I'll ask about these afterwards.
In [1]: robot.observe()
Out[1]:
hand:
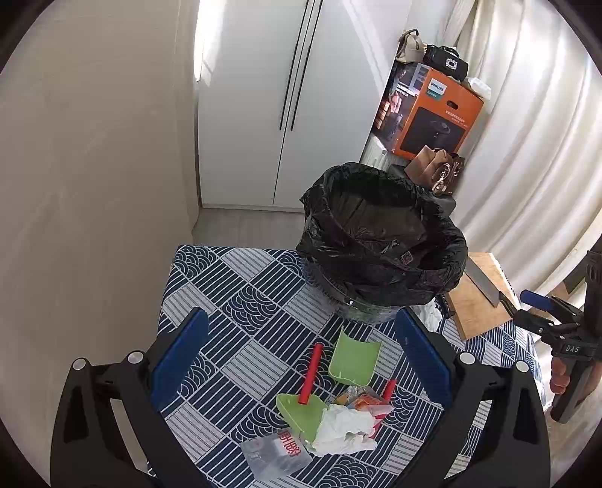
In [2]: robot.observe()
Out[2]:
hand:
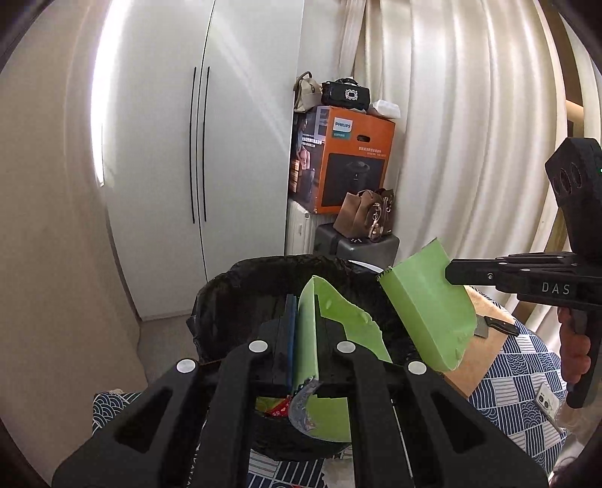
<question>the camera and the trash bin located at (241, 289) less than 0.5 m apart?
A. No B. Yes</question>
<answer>B</answer>
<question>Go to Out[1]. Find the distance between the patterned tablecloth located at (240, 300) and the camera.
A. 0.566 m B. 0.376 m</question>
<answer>B</answer>
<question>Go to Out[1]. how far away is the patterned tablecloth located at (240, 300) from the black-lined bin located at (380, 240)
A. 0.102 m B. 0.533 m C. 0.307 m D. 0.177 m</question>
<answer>C</answer>
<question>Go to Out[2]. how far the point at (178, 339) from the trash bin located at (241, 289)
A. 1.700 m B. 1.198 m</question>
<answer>B</answer>
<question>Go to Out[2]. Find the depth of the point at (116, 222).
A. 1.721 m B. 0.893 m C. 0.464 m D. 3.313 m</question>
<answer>B</answer>
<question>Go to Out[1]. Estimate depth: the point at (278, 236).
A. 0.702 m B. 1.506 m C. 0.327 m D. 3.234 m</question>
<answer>B</answer>
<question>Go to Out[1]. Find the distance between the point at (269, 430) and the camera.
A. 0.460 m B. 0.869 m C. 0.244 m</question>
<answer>C</answer>
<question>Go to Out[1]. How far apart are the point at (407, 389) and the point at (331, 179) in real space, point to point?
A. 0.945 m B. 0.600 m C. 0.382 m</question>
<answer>C</answer>
